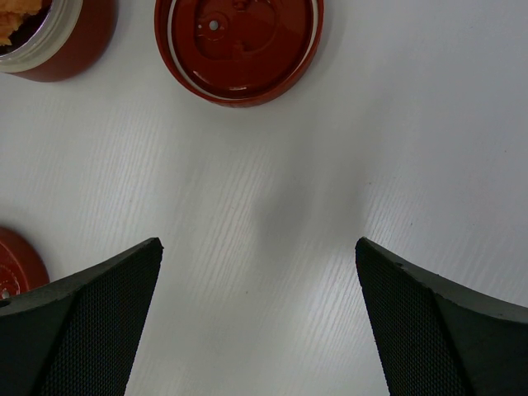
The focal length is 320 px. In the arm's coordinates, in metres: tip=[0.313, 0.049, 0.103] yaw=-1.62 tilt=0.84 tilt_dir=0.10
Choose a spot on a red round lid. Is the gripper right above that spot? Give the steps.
Red round lid: at (22, 270)
Spot straight below the gripper: (277, 223)
Error right in the picture ≈ -0.206 m
Error up in the picture ≈ -0.042 m
Picture right, in the arm's axes = (cos(yaw), sin(yaw)) = (cos(-1.62), sin(-1.62)) = (-0.049, -0.999)
Picture up, in the arm's axes = (-sin(yaw), cos(yaw)) = (0.999, -0.049)
Move = error right * picture right + error up * picture up = -0.206 * (-0.049, -0.999) + (-0.042) * (0.999, -0.049) = (-0.032, 0.208) m
Goal = tip + move = (0.313, 0.049) + (-0.032, 0.208) = (0.281, 0.257) m
Length of the move = sqrt((-0.032)^2 + 0.208^2) = 0.210 m
Lined up (within 0.02 m)? 0.210 >= 0.02, so no
